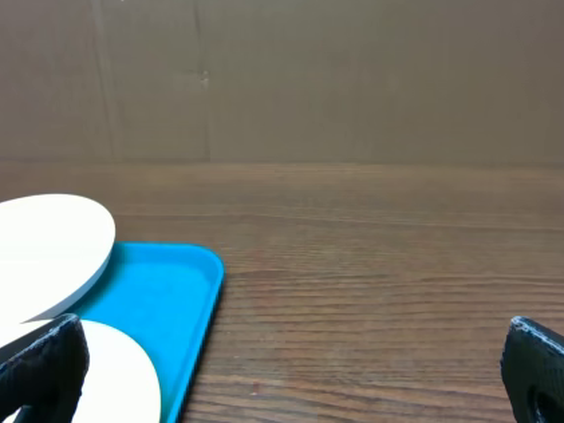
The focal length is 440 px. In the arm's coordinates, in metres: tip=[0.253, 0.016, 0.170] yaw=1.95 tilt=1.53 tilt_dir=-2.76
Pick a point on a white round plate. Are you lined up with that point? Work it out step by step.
White round plate: at (8, 264)
Going straight down, the gripper lands: below the picture
Error right in the picture ≈ -0.267 m
Error up in the picture ≈ 0.253 m
Picture right, in the arm's axes = (cos(yaw), sin(yaw)) = (cos(1.95), sin(1.95)) = (-0.370, 0.929)
Picture up, in the arm's axes = (-sin(yaw), cos(yaw)) = (-0.929, -0.370)
Move = error right * picture right + error up * picture up = -0.267 * (-0.370, 0.929) + 0.253 * (-0.929, -0.370) = (-0.136, -0.342) m
Target = tip + move = (0.253, 0.016) + (-0.136, -0.342) = (0.117, -0.326) m
Length of the move = sqrt((-0.136)^2 + (-0.342)^2) = 0.368 m
Lined up (within 0.02 m)? 0.368 >= 0.02, so no
